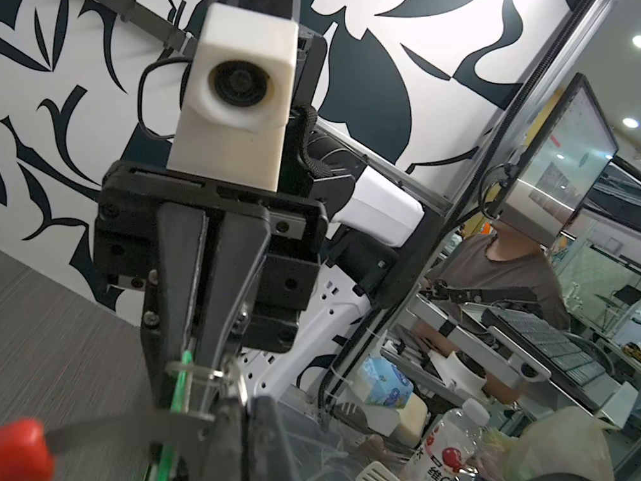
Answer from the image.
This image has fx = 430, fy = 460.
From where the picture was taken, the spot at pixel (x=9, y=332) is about 0.551 metres away.
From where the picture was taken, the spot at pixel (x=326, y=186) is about 0.296 metres away.
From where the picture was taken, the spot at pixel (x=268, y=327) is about 0.201 metres away.
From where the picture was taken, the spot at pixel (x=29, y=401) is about 0.502 metres away.
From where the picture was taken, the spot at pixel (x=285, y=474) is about 0.074 metres away.
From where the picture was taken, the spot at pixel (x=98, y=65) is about 0.639 metres away.
